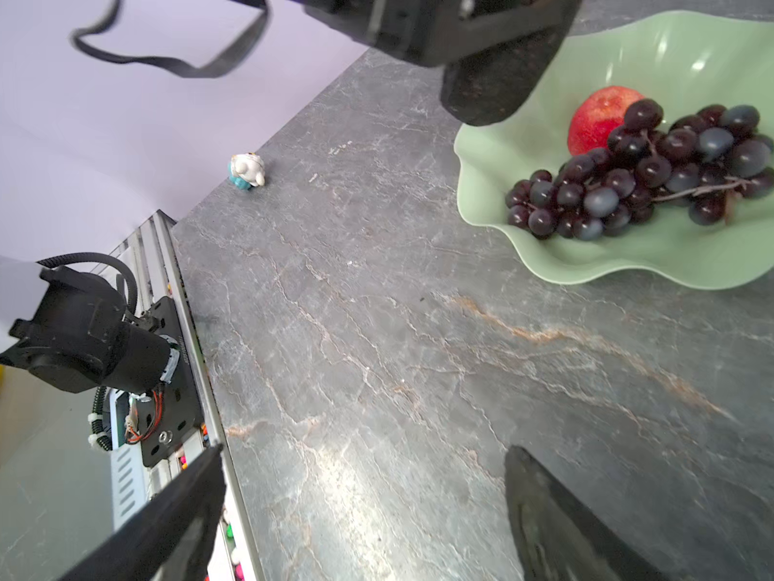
How would you describe where the bowl near (692,59) is, relative to the fingers, on all three gripper axes?
1: 250 mm to the left, then 116 mm up, then 222 mm forward 2: 250 mm to the right, then 116 mm up, then 222 mm forward 3: 250 mm to the right, then 116 mm down, then 222 mm forward 4: 250 mm to the left, then 116 mm down, then 222 mm forward
2
How far is the small red apple near (598,115) from my fingertips?
1: 661 mm 2: 197 mm 3: 442 mm 4: 295 mm
4
